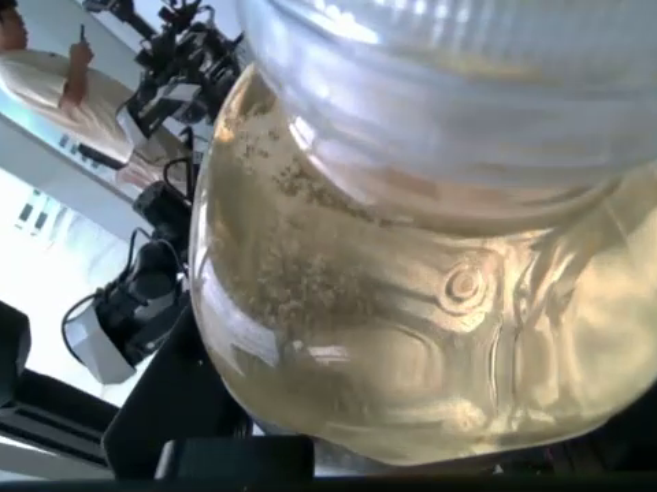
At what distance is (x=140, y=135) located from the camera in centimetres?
161.2

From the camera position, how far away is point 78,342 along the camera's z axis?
0.69 metres

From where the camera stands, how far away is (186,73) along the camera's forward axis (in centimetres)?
170.6

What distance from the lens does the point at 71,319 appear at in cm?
69.0

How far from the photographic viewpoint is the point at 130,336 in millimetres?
703

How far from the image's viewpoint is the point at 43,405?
307 mm

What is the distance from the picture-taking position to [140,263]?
26.04 inches
